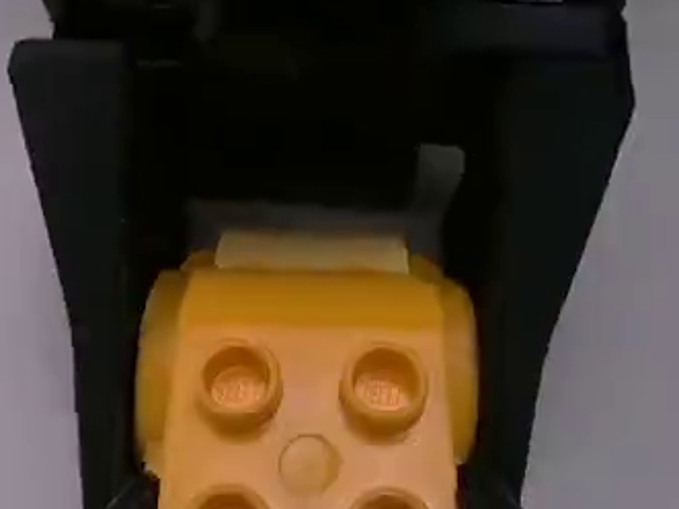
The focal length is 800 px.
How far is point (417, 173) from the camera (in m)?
0.186
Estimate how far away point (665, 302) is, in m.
0.175
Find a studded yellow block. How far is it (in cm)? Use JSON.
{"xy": [310, 421], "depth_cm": 9.1}
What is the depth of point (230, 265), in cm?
11.1
